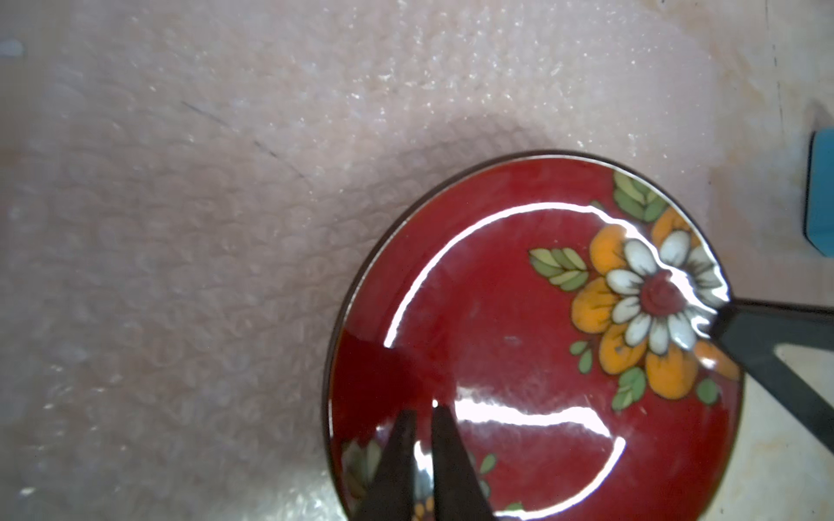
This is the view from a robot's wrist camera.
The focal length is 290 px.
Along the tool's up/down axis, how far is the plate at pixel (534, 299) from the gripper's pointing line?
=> You need 2 centimeters up.
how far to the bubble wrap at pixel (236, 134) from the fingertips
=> I estimate 11 centimeters.
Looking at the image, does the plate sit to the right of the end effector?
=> Yes.
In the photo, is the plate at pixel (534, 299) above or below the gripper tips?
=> The plate at pixel (534, 299) appears above the gripper tips in the photo.
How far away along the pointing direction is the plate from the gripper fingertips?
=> 4 centimeters ahead.
